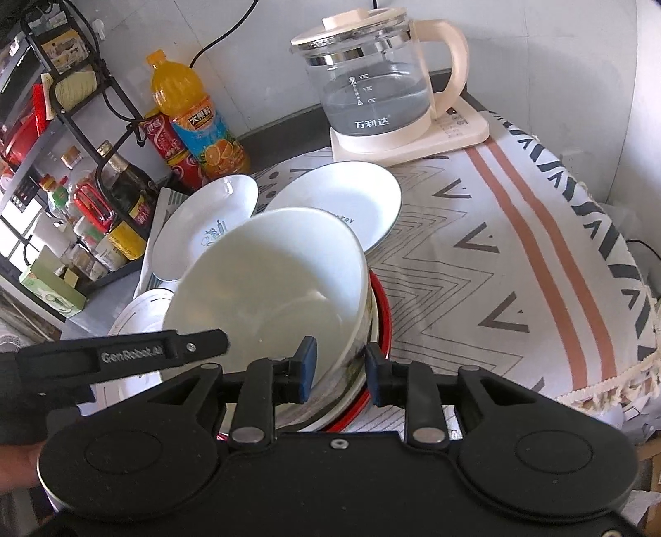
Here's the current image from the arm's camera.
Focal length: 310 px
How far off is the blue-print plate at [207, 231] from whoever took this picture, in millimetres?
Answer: 451
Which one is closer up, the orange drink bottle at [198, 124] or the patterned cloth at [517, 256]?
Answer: patterned cloth
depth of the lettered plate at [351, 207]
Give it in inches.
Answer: 14.4
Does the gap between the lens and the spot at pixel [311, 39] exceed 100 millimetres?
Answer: yes
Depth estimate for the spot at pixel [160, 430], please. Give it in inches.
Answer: 2.0
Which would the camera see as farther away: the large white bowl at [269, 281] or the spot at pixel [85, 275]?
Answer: spot at pixel [85, 275]
